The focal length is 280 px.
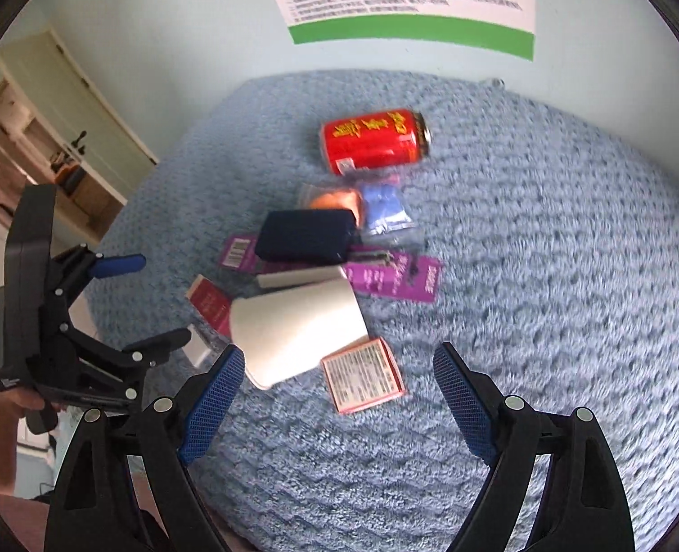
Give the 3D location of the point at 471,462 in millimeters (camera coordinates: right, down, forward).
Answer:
(98, 138, 154)

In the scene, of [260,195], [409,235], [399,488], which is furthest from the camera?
[260,195]

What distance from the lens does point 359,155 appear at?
263 millimetres

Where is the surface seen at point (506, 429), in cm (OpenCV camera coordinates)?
(4.9, 4.5, 6.1)

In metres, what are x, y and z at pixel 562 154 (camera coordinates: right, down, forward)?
(0.286, -0.156, 0.243)

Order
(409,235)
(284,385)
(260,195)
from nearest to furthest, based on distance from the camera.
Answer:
1. (284,385)
2. (409,235)
3. (260,195)

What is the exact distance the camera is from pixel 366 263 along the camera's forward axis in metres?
0.23

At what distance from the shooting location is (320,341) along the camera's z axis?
6.96 inches

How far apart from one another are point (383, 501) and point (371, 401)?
9.4cm

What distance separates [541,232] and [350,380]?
223mm

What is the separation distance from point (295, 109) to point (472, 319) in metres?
0.43

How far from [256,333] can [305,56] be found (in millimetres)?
621

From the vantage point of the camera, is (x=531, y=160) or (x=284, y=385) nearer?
(x=284, y=385)

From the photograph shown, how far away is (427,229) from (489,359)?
0.13 metres

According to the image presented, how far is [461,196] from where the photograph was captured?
255mm

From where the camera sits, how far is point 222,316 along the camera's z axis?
0.23 meters

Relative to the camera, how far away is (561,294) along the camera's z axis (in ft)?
0.61

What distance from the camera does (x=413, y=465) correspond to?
0.543 ft

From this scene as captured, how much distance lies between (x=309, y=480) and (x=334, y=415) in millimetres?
62

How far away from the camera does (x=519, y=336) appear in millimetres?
185

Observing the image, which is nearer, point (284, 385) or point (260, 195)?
point (284, 385)

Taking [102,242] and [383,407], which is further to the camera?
[102,242]

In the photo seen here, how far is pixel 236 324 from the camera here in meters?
0.18
